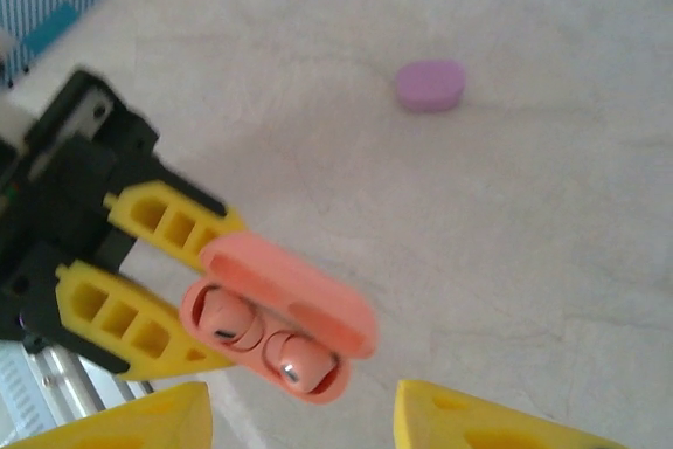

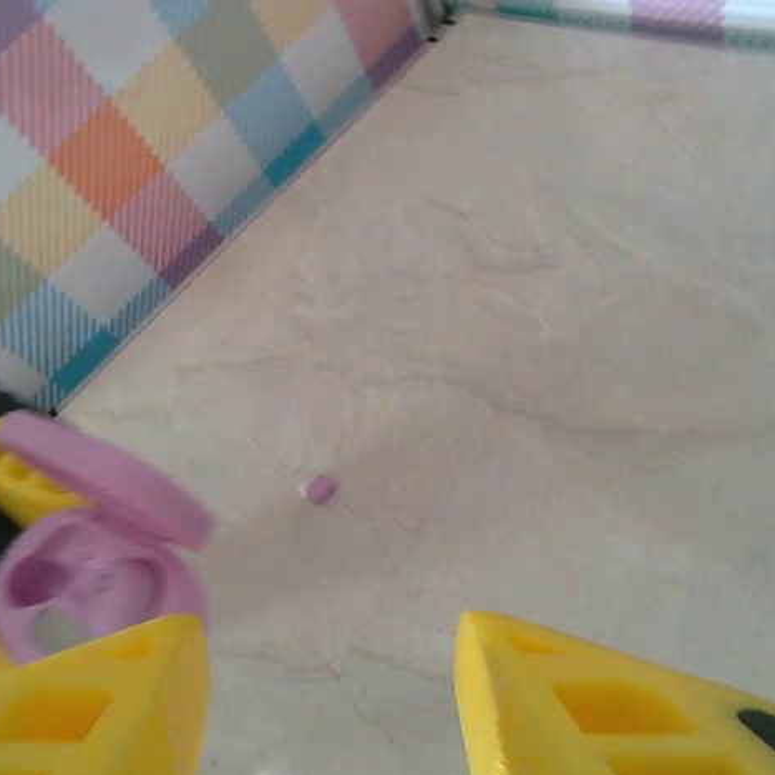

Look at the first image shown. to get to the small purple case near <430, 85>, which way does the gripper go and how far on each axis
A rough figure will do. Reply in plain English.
Roughly 11 centimetres to the right, 1 centimetre up and 34 centimetres forward.
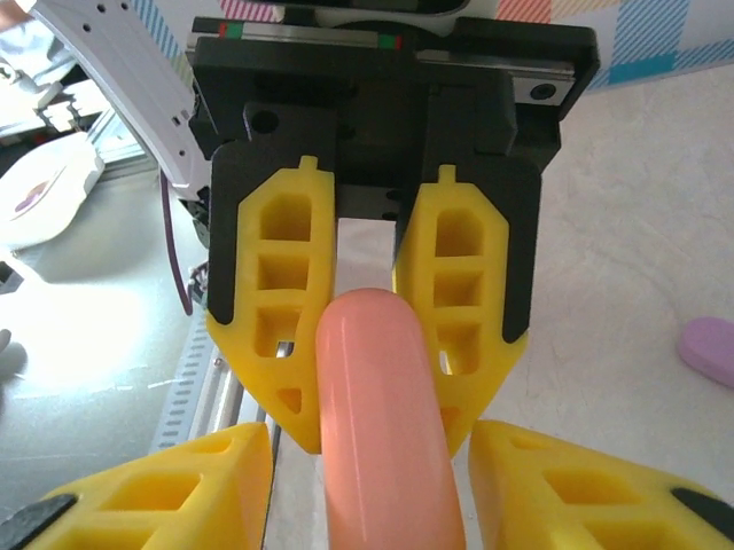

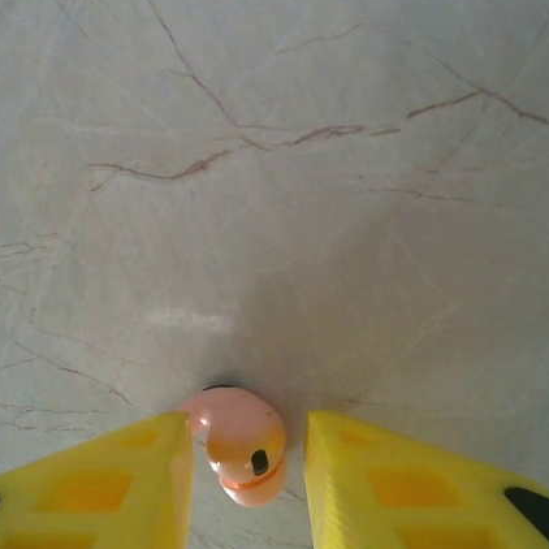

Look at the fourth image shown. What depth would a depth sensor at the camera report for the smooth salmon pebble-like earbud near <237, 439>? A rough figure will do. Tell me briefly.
9 centimetres, roughly.
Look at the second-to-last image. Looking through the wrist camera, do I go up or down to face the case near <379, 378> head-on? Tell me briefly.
Up, as the camera sees it.
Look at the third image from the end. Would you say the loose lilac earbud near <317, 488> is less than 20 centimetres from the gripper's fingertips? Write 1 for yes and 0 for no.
0
